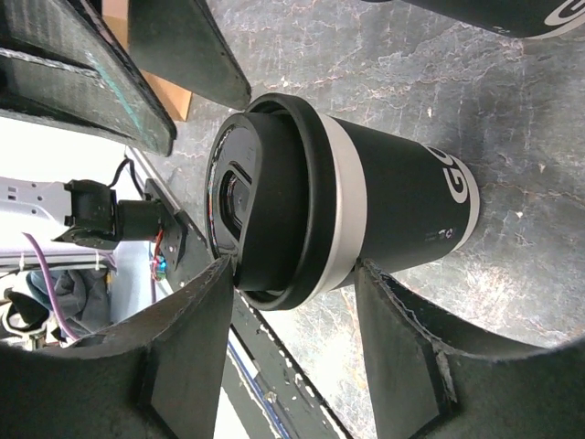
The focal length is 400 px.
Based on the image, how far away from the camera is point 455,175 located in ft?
0.634

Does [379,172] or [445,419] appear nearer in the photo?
[445,419]

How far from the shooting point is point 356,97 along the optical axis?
283mm

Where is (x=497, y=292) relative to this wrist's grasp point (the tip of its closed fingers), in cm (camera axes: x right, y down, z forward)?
(10.4, 2.0, 4.9)

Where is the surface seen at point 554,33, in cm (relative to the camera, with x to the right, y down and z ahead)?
(11.7, -8.3, 17.3)

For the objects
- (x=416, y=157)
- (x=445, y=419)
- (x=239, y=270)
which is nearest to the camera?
(x=445, y=419)

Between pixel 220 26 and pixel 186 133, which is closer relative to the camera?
pixel 220 26

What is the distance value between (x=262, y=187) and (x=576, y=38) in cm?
15.7

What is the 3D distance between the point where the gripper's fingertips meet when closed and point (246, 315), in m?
0.277

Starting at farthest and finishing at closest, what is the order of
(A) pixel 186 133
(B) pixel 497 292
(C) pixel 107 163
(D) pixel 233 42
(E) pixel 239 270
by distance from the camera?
(C) pixel 107 163, (A) pixel 186 133, (D) pixel 233 42, (B) pixel 497 292, (E) pixel 239 270

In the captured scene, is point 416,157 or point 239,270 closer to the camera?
point 239,270

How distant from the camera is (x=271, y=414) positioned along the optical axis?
364 mm

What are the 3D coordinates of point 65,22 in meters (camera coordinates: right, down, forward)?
(-0.078, -0.068, 0.136)

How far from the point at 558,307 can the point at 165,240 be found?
527 mm

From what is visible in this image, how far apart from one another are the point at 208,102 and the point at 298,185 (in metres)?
0.400

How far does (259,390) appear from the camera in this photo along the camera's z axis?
0.384 meters

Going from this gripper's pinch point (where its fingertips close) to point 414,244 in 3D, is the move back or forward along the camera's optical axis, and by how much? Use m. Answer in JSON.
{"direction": "forward", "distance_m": 0.020}

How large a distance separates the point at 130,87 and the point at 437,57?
17.3 cm

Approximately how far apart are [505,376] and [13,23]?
0.182 m

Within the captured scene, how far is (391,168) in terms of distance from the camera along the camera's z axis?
0.521ft

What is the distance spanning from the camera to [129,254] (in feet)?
2.638

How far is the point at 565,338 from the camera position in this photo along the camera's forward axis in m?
0.174

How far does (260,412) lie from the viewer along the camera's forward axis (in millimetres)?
380

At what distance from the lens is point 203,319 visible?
10.0 cm

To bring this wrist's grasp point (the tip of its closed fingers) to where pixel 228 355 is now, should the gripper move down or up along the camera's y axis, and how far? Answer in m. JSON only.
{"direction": "down", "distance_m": 0.132}

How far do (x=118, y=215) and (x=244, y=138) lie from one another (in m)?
0.488

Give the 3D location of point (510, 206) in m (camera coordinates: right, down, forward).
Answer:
(0.108, -0.007, 0.194)
